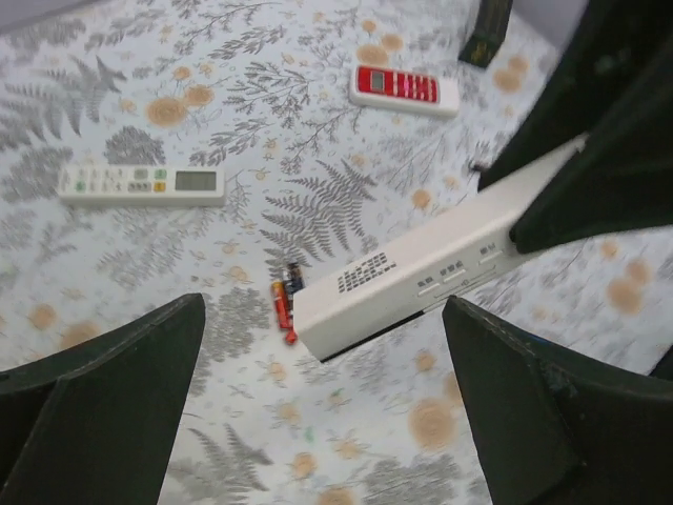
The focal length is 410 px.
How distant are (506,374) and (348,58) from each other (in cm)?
49.6

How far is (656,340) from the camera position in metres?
0.422

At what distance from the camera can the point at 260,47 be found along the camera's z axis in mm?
497

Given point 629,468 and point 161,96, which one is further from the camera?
point 161,96

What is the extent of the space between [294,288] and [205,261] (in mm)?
87

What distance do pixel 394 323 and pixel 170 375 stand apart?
9.1cm

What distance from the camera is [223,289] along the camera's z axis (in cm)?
37.6

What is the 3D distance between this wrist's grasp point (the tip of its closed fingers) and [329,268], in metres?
0.250

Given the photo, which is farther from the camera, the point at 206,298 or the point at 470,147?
the point at 470,147

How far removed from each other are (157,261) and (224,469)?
0.188 metres

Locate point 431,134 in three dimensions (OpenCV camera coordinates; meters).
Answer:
(0.122, -0.144, 0.484)

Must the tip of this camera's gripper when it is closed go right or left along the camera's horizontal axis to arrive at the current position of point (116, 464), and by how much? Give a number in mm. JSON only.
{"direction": "left", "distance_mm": 45}

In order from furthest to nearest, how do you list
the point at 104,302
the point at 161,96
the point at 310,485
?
the point at 161,96 → the point at 104,302 → the point at 310,485

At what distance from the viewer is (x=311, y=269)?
0.396 meters

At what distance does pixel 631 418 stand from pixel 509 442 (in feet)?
0.147

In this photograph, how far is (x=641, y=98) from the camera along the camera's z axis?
4.91 inches

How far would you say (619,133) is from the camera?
127 mm

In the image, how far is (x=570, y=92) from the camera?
0.519 feet

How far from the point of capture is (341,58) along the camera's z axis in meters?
0.510

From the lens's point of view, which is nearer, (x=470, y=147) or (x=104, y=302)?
(x=104, y=302)

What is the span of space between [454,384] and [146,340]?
0.327 m

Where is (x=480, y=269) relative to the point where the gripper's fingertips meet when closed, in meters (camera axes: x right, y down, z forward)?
(0.061, -0.013, 0.012)

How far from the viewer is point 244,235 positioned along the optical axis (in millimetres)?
399

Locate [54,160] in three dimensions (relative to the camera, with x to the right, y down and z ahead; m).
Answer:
(-0.269, -0.094, 0.401)

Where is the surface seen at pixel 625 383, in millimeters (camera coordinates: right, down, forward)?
(52, 22, 72)

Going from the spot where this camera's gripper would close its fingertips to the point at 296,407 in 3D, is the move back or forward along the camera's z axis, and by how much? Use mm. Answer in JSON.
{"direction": "forward", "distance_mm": 197}

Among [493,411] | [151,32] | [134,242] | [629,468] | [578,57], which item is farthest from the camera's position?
[151,32]
